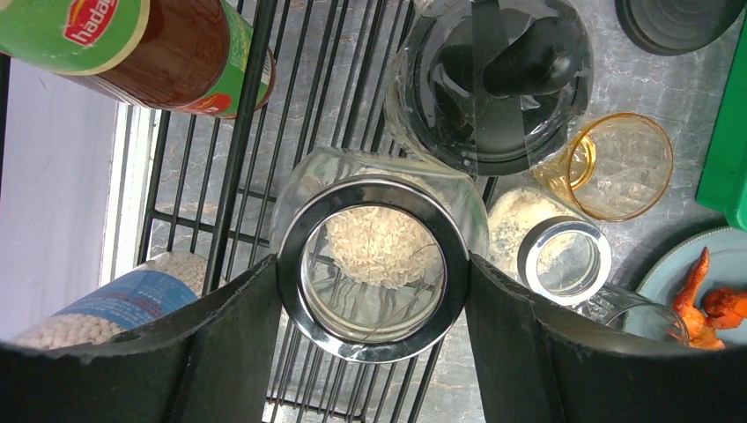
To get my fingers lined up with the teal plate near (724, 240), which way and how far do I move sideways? 35.1 centimeters to the right
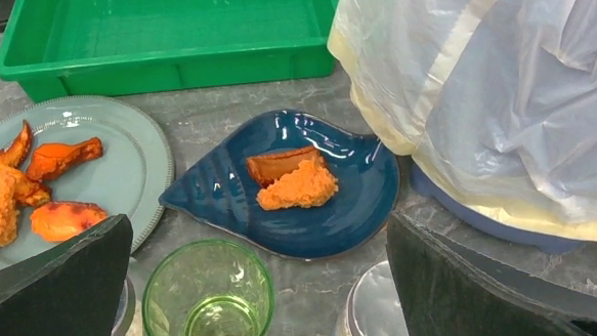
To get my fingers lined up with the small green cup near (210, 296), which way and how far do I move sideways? 3.9 centimeters to the left
